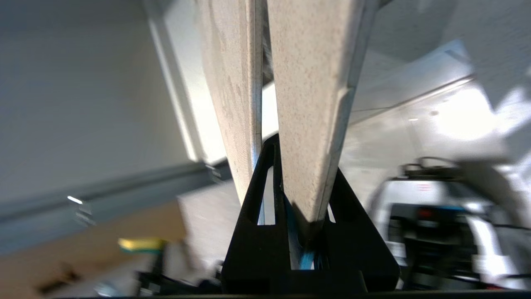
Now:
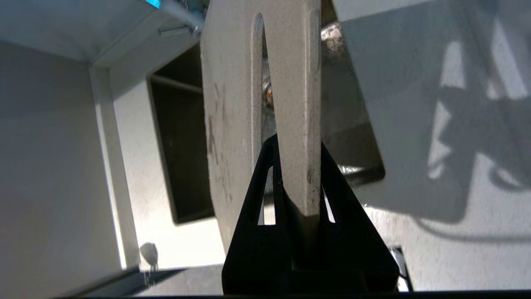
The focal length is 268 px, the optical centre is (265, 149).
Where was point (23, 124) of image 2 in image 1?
[101, 45]
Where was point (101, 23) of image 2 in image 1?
out of view
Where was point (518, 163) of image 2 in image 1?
out of view
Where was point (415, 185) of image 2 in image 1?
out of view
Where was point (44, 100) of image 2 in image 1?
[113, 26]
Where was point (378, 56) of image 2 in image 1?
out of view
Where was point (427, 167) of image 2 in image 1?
out of view
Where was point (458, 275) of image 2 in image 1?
out of view
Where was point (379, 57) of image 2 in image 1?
out of view
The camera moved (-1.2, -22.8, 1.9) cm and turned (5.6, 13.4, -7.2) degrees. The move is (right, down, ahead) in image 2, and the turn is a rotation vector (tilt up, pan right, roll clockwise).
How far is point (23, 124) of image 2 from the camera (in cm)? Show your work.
In image 1: (101, 45)
Lens distortion: small
Without the rotation = (101, 45) rotated by (-5.6, -13.4, 7.2) degrees = (25, 31)
Disparity in y = 31 − 124 = -93 px
Pixels from centre = 31 − 149 = -118 px
Depth = (focal length × move down − pixels from centre × move ahead) ÷ disparity = (268 × (-22.8) − (-118) × 1.9) ÷ (-93) = (-6110.4 − (-224.2)) ÷ (-93) = -5886.2 ÷ (-93) = 63.3 cm
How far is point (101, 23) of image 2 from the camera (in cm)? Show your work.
In image 1: out of view, so can't triangulate
Depth by eye ≈ 62.7 cm
